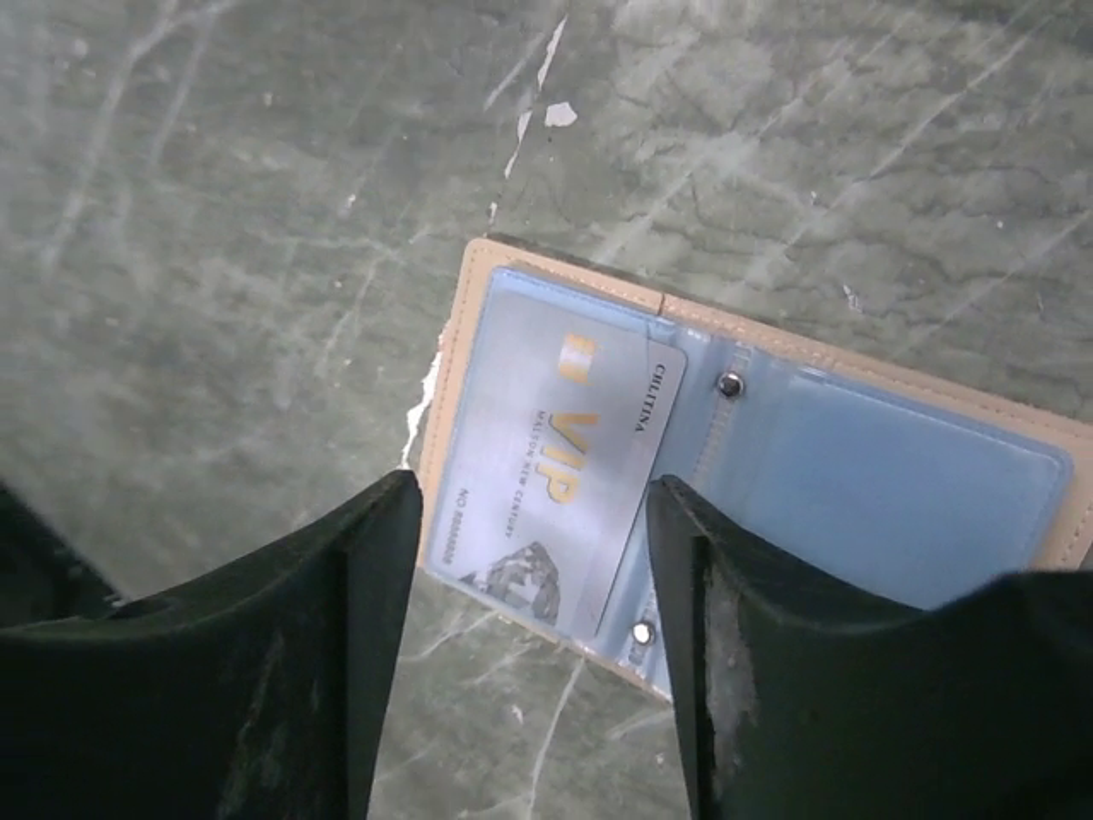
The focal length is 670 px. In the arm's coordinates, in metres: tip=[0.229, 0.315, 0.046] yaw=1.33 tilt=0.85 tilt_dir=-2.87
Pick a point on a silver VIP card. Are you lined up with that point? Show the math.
Silver VIP card: at (555, 470)
Spot straight below the gripper: (598, 455)
Error right in the image ≈ -0.012 m
Error up in the image ≈ -0.005 m
Image right, in the arm's axes = (cos(yaw), sin(yaw)) = (cos(1.33), sin(1.33)) = (0.238, 0.971)
Image up, in the arm's axes = (-sin(yaw), cos(yaw)) = (-0.971, 0.238)
Move = error right * image right + error up * image up = -0.012 * (0.238, 0.971) + (-0.005) * (-0.971, 0.238) = (0.002, -0.013) m
Target = tip + move = (0.229, 0.315) + (0.002, -0.013) = (0.231, 0.302) m
Length of the move = sqrt(0.002^2 + (-0.013)^2) = 0.013 m
Lined up (within 0.02 m)? 0.013 < 0.02, so yes
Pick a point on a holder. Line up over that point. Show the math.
Holder: at (854, 480)
Spot straight below the gripper: (598, 455)
Error right in the image ≈ 0.061 m
Error up in the image ≈ 0.002 m
Image right, in the arm's axes = (cos(yaw), sin(yaw)) = (cos(1.33), sin(1.33)) = (0.238, 0.971)
Image up, in the arm's axes = (-sin(yaw), cos(yaw)) = (-0.971, 0.238)
Move = error right * image right + error up * image up = 0.061 * (0.238, 0.971) + 0.002 * (-0.971, 0.238) = (0.013, 0.060) m
Target = tip + move = (0.229, 0.315) + (0.013, 0.060) = (0.242, 0.375) m
Length of the move = sqrt(0.013^2 + 0.060^2) = 0.061 m
Lined up already (within 0.02 m)? 0.061 >= 0.02, so no
